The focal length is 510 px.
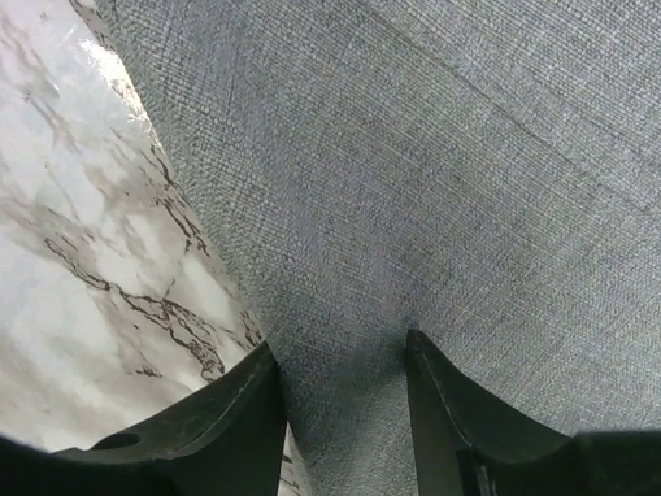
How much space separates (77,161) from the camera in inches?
5.47

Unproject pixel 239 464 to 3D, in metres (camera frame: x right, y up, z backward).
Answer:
(-0.015, -0.037, -0.085)

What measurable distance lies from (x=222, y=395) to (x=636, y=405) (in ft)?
0.403

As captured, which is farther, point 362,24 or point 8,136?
point 8,136

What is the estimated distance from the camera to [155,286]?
0.493ft

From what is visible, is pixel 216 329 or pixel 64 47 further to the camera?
pixel 216 329

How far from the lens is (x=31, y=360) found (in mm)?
162

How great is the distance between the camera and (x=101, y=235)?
0.478ft

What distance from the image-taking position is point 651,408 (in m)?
0.143

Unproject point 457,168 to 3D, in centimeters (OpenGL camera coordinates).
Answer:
(3.1, 2.0, -12.5)

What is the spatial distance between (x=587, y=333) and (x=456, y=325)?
3.7cm

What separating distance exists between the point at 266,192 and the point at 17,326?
0.314ft

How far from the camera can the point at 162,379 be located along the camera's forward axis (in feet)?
0.530

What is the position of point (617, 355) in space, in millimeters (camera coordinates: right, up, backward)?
(82, -30, -138)

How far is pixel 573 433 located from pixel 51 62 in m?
0.174

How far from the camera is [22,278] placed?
15.2 centimetres

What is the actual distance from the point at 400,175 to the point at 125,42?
0.068 m

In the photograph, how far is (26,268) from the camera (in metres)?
0.151

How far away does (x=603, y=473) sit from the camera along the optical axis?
0.030 m

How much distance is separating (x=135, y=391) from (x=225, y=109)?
98 millimetres

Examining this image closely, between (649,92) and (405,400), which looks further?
(405,400)
